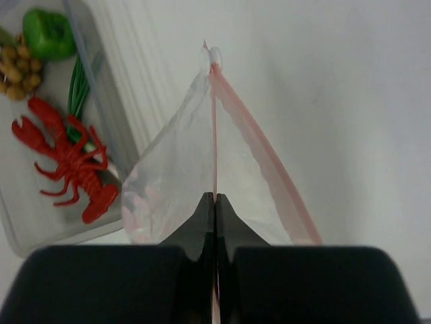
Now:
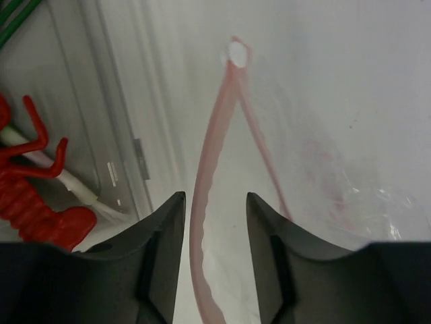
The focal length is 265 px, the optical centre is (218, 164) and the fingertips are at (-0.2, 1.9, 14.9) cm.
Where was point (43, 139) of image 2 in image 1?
[99, 148]
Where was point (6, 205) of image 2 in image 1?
[86, 184]
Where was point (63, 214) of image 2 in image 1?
[103, 188]
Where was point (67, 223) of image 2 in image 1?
[105, 193]
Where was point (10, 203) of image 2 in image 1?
[87, 183]
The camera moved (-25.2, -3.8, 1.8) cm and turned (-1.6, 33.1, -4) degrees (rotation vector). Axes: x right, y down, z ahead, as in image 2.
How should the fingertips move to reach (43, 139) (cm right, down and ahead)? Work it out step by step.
In image 1: (99, 148)
Lens distortion: small
Corrected for the turn = (99, 148) rotated by (1.6, -33.1, 4) degrees = (-192, 105)
Parallax in x = -192 − 43 = -235 px
Pixels from centre = -192 − 218 = -410 px
Depth = (focal length × move right − pixels from centre × move ahead) ÷ parallax = (265 × (-25.2) − (-410) × 1.8) ÷ (-235) = (-6678 − (-738)) ÷ (-235) = -5940 ÷ (-235) = 25.3 cm
Right of the camera ≈ -16.9 cm
Down from the camera ≈ -2.5 cm
Offset = (right, down, depth) − fingertips = (-16.9, -2.5, 25.3) − (-0.2, 1.9, 14.9) = (-16.7, -4.4, 10.4) cm
Would the fingertips close on that exact spot? no
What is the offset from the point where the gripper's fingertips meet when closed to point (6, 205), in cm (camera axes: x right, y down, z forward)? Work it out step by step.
In image 1: (86, 184)
Lens distortion: small
Corrected for the turn = (86, 184) rotated by (1.6, -33.1, 4) degrees = (-235, 164)
Parallax in x = -235 − 6 = -241 px
Pixels from centre = -235 − 218 = -453 px
Depth = (focal length × move right − pixels from centre × move ahead) ÷ parallax = (265 × (-25.2) − (-453) × 1.8) ÷ (-241) = (-6678 − (-815.4)) ÷ (-241) = -5862.6 ÷ (-241) = 24.3 cm
Right of the camera ≈ -19.8 cm
Down from the camera ≈ 3.8 cm
Offset = (right, down, depth) − fingertips = (-19.8, 3.8, 24.3) − (-0.2, 1.9, 14.9) = (-19.6, 1.9, 9.4) cm
Would the fingertips close on that exact spot? no
